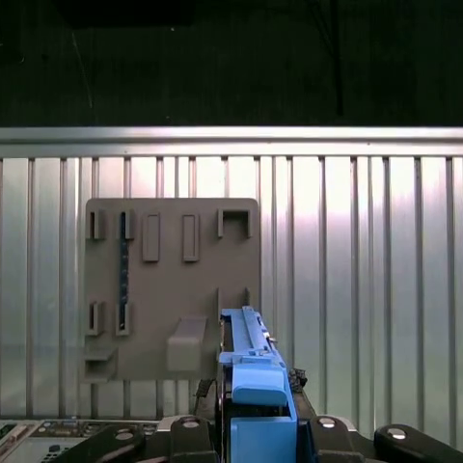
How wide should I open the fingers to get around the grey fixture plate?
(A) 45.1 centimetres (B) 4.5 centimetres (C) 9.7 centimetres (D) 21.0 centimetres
(D) 21.0 centimetres
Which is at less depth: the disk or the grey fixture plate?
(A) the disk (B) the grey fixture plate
(A) the disk
